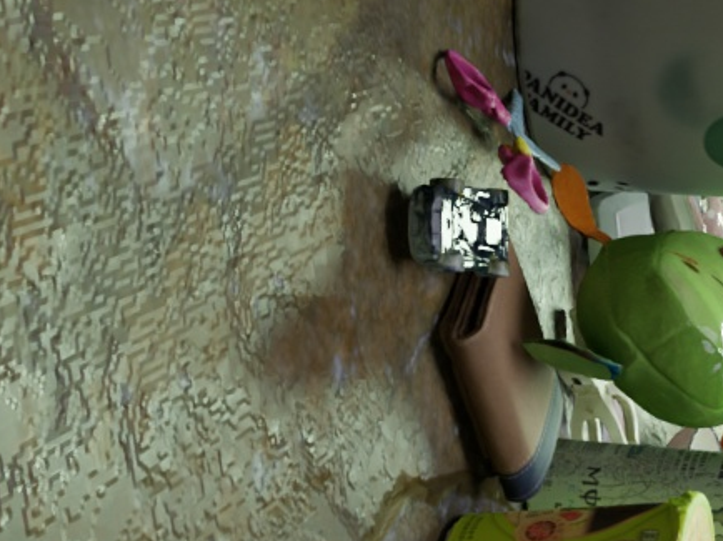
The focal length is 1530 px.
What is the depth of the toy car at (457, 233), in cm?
70.8
